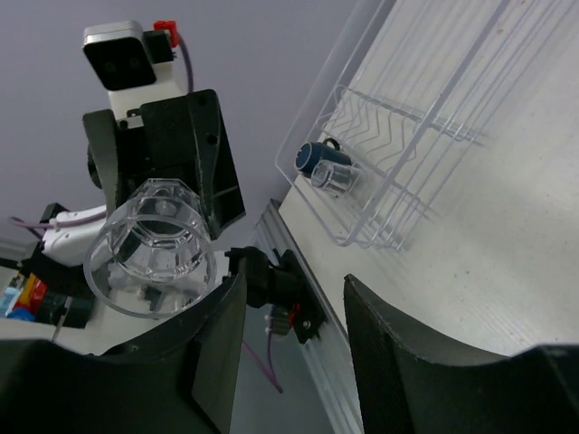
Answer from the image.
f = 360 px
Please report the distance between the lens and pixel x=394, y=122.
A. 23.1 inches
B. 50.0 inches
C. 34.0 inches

A

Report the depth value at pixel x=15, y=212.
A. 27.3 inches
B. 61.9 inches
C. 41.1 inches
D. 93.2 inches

A

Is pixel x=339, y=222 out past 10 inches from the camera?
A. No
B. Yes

B

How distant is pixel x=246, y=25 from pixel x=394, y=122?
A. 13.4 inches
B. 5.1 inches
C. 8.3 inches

A

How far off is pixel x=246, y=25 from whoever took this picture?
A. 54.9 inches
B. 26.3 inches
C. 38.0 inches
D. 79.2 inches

B

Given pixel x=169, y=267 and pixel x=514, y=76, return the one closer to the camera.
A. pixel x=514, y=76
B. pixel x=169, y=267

B

